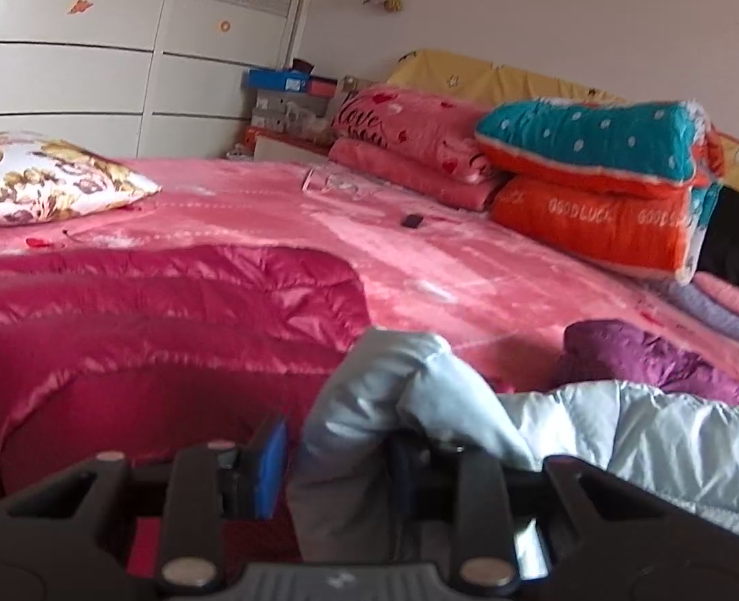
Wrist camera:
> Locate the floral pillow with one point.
column 18, row 176
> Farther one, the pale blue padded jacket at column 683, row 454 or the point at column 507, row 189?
The point at column 507, row 189 is further.
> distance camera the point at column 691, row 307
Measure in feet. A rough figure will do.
The point at column 691, row 307 sits about 4 ft away.
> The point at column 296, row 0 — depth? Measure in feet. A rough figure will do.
It's 7 ft away.
